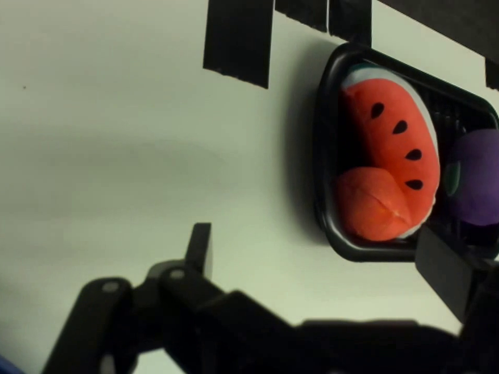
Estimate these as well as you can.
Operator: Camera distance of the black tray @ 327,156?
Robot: 9.7 inches
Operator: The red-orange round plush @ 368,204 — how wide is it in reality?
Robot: 1.7 inches
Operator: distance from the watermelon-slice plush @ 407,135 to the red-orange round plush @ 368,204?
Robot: 2.2 inches
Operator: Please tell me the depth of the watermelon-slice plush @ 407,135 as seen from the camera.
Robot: 10.2 inches
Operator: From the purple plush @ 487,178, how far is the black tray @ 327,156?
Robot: 6.5 inches
